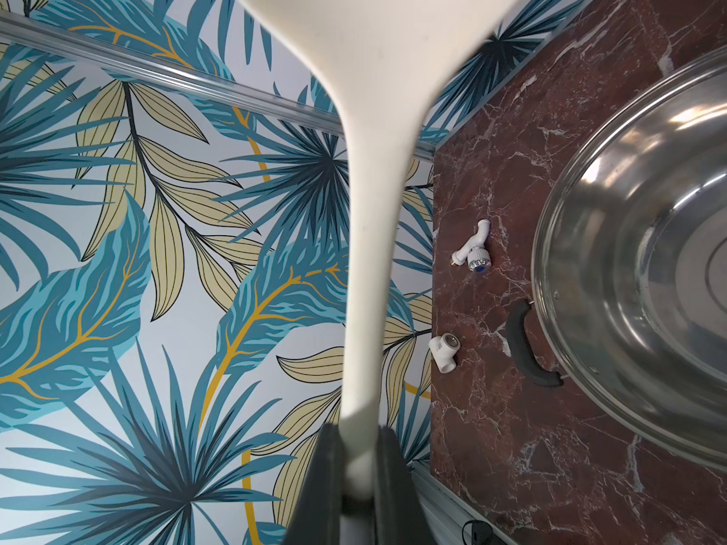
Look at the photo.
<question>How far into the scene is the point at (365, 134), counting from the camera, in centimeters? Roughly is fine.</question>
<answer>Looks like 7 cm.</answer>
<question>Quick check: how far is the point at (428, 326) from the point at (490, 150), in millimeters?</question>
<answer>They're about 406 mm apart.</answer>
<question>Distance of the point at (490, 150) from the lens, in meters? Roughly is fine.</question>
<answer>I'd estimate 0.59 m.</answer>
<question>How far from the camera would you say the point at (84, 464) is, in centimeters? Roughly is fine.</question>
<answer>The depth is 51 cm.</answer>
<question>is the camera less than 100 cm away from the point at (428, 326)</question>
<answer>Yep</answer>
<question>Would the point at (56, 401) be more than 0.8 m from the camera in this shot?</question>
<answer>Nope</answer>
